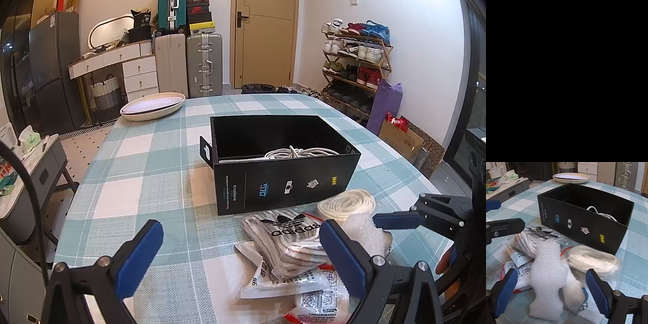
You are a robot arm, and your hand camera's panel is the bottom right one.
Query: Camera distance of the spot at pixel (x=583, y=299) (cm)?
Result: around 11.0 centimetres
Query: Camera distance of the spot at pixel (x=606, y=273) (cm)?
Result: around 13.3 centimetres
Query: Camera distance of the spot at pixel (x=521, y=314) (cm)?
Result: around 12.0 centimetres
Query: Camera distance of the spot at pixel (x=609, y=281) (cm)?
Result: around 16.3 centimetres
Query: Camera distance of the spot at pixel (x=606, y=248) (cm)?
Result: around 18.1 centimetres
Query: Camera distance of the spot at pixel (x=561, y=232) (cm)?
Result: around 23.2 centimetres
